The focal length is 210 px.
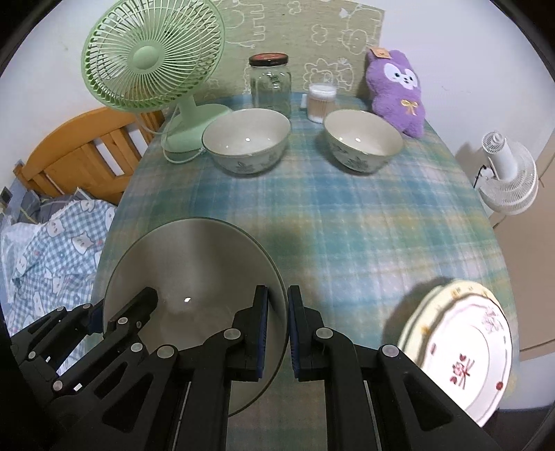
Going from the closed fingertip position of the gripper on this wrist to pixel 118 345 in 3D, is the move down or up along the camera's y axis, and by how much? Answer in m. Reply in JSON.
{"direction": "down", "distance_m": 0.020}

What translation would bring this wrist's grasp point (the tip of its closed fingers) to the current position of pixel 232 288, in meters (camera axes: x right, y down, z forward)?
(-0.034, 0.001, 0.024)

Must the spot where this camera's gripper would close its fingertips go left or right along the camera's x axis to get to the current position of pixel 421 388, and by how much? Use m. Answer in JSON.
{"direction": "right", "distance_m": 0.047}

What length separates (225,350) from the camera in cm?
6.9

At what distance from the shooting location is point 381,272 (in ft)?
0.760

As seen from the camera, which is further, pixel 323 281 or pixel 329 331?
pixel 323 281

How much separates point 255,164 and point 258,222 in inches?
2.95

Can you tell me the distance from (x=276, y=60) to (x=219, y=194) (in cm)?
25.2

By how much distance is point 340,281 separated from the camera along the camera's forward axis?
9.03 inches

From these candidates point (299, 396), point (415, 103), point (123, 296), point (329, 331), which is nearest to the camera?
point (329, 331)

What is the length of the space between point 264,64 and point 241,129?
131 mm

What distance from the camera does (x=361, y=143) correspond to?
0.307 metres

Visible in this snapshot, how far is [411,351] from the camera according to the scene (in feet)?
0.487

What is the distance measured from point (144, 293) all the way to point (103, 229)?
2.241ft

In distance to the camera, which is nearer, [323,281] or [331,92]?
[323,281]

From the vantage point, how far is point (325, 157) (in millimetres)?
330

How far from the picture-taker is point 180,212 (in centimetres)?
28.7

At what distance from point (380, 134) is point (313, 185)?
145 millimetres

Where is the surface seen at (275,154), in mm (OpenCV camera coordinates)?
(-1, -108, 265)

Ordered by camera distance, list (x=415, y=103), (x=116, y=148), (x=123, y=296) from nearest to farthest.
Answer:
(x=123, y=296)
(x=415, y=103)
(x=116, y=148)

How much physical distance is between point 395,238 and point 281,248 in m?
0.152

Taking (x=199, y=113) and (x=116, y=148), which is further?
(x=116, y=148)

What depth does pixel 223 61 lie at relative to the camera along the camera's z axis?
1.162ft

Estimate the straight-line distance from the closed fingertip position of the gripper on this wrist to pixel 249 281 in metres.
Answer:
0.022

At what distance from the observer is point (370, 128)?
293 mm

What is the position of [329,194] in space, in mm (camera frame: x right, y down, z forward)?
(75, -61, 291)

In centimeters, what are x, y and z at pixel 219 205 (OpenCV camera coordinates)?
(-7.9, -4.4, 28.9)
